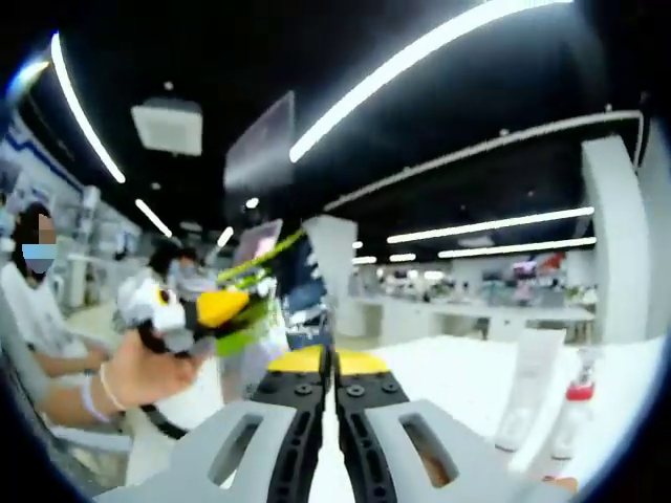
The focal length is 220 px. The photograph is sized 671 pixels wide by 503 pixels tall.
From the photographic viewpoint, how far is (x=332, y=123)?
200.2 cm

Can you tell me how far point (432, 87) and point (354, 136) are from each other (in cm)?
127.6

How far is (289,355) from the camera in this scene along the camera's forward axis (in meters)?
0.097

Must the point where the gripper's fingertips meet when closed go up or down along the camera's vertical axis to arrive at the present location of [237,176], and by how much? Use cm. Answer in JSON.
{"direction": "up", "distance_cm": 40.9}

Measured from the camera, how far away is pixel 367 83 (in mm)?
1432

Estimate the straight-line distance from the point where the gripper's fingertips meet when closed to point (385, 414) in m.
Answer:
0.075

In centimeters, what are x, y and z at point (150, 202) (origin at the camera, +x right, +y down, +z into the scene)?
(-426.1, -111.3, 383.1)

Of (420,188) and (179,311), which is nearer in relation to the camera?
(179,311)

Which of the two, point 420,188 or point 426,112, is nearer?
point 426,112

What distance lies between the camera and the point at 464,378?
0.427m

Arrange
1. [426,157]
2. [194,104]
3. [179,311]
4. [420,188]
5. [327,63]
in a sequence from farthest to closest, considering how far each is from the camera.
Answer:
1. [420,188]
2. [426,157]
3. [194,104]
4. [327,63]
5. [179,311]

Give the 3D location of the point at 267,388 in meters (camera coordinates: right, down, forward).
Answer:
(-0.024, 0.051, 0.068)

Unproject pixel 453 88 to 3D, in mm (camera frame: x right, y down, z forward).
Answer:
(1213, -1624, 1539)

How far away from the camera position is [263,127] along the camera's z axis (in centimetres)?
76.1

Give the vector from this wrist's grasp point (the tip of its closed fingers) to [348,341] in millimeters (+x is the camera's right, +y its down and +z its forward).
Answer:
(242, 1375, 3165)

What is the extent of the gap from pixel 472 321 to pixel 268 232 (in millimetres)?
2958

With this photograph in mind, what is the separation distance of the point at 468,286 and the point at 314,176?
4.260 m

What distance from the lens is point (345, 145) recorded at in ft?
9.462

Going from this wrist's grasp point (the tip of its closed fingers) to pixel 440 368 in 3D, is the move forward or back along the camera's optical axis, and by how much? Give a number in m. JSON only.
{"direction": "forward", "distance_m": 0.398}

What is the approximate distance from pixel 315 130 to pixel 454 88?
1571mm

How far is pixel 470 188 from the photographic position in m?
3.059

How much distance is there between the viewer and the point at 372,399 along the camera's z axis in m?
0.063

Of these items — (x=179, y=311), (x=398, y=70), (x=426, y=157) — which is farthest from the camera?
(x=426, y=157)

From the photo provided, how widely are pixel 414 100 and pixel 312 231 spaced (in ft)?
11.284

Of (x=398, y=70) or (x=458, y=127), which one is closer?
(x=398, y=70)

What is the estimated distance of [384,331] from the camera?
2.960 metres

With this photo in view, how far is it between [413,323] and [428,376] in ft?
7.602
